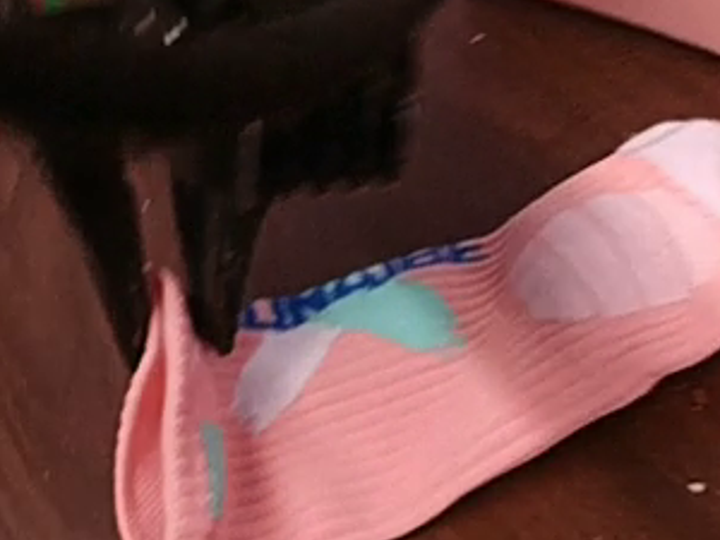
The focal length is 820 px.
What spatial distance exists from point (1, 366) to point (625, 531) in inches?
7.89

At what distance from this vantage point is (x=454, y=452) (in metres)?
0.198

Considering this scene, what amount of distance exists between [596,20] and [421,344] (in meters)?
0.197

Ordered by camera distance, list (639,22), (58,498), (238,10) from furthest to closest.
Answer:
1. (639,22)
2. (58,498)
3. (238,10)

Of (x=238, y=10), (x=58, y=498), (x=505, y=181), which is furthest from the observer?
(x=505, y=181)

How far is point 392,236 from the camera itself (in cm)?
26.2

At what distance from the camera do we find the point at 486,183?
0.895 ft

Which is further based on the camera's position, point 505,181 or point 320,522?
point 505,181

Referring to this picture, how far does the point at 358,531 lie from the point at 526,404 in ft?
0.173

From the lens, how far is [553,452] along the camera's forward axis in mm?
200

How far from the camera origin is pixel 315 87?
94 mm

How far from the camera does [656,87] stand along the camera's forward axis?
0.299 meters

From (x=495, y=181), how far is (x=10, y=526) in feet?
0.619

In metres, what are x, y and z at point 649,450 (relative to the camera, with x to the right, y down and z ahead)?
(0.074, 0.045, 0.196)

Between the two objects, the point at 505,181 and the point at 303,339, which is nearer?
the point at 303,339

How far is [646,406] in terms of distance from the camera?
20.5 centimetres

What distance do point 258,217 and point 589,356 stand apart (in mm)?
89

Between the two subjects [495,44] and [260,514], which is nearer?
[260,514]

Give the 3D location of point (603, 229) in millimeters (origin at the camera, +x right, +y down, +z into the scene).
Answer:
(66, -12, 217)

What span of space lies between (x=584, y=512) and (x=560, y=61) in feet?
0.647

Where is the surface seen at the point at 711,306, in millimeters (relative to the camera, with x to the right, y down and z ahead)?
(89, 8, 195)

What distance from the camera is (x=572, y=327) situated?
0.205 metres

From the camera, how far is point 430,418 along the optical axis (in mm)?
205
